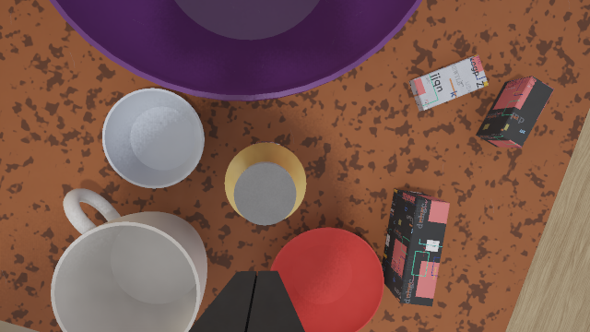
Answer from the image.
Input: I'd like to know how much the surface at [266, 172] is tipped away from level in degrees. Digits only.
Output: 0
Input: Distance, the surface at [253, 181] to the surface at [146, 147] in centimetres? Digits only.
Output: 17
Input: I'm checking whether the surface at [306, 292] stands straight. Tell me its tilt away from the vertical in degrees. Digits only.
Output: 89
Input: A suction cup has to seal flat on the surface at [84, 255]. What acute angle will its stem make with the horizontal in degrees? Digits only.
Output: 4
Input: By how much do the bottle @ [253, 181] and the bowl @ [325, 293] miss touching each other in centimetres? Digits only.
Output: 3
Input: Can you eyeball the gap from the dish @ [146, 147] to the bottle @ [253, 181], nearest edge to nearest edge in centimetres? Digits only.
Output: 3
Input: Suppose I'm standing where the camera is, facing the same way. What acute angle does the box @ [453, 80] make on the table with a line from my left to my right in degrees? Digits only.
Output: 21
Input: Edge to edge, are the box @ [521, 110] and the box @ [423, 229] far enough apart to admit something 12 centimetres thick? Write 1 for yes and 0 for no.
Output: 0
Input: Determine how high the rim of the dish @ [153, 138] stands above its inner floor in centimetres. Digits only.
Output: 3
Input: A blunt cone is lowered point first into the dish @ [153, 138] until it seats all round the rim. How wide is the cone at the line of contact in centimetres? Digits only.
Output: 7
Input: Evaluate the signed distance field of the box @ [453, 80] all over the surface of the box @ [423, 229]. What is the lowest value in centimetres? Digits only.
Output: 7
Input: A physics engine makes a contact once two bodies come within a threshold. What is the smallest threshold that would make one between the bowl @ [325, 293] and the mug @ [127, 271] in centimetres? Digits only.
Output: 5
